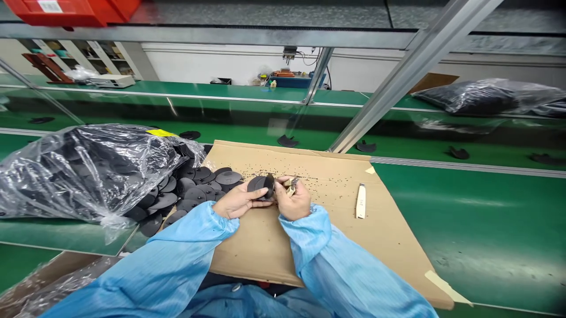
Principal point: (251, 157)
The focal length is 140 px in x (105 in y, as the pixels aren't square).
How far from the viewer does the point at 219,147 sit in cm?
50.1

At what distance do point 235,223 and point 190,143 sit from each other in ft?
1.089

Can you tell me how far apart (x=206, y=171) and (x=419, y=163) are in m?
0.670

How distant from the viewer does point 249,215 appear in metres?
0.334

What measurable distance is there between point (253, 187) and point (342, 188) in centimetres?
27.0

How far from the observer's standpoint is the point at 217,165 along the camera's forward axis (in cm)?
45.3

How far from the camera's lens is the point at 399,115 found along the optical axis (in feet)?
6.328

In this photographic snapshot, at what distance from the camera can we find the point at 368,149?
550mm

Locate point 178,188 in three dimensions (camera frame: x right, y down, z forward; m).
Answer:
(-0.192, 0.108, 0.367)

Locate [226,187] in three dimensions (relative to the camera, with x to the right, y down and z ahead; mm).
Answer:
(-70, 109, 393)

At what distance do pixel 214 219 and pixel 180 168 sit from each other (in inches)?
9.55

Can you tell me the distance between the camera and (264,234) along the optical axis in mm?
301

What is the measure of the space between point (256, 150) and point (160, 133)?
1.037 feet

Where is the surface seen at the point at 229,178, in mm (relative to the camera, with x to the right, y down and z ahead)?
(-64, 78, 405)

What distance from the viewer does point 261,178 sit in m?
0.345

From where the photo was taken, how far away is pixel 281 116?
60.31 inches

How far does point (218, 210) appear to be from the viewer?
0.273 meters
